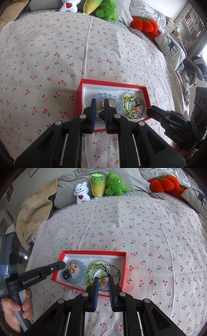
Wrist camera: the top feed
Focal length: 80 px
[request] In this picture, how far from the camera is the spot at pixel <123, 69>?
1: 229 centimetres
2: 53 centimetres
3: 110 centimetres
4: 25 centimetres
[reply] 4: 25 centimetres
[request] Camera distance of the spot at pixel <150, 95>?
1: 17 centimetres
2: 27 centimetres
3: 7 centimetres
4: 11 centimetres
[reply] 2: 27 centimetres
[request] the depth at the red box at <111, 83>?
1: 28 centimetres
2: 16 centimetres
3: 87 centimetres
4: 50 centimetres
[reply] 2: 16 centimetres
[request] Checking: how far is the spot at pixel <60, 97> from my camera right now?
1: 15 centimetres
2: 8 centimetres
3: 56 centimetres
4: 29 centimetres
[reply] 1: 15 centimetres
[request] How far is the spot at pixel <88, 132> from me, looking through this camera?
1: 3 centimetres
2: 7 centimetres
3: 4 centimetres
[reply] 2: 7 centimetres
[request] For the log: distance between the spot at pixel <123, 69> and the red box at <111, 83>?
1: 11 centimetres
2: 47 centimetres
3: 6 centimetres
4: 23 centimetres
[reply] 1: 11 centimetres
[request] Which one is deeper in the image, the spot at pixel <61, 49> or the spot at pixel <100, 143>?
1: the spot at pixel <61, 49>
2: the spot at pixel <100, 143>
[reply] 1: the spot at pixel <61, 49>
